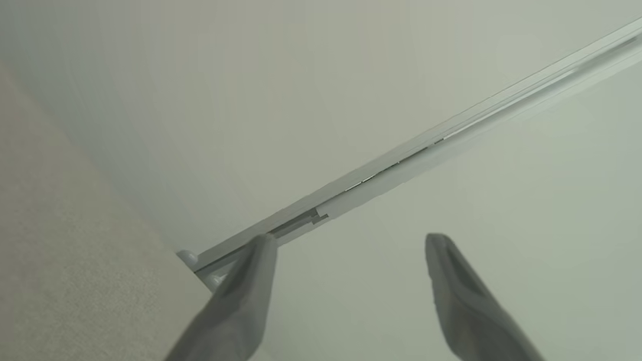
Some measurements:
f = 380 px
Question: Which is the closer of the two, the spot at (14, 253) or the spot at (552, 63)? Tell me briefly.
Answer: The spot at (14, 253) is nearer the lens.

Question: Depth of the spot at (334, 60) from the viewer? Give it in m. Tell me briefly.
Answer: Approximately 0.640 m.

Question: Range to the spot at (395, 336)? Give it in m. Tell me briefly.
Answer: Roughly 0.879 m.

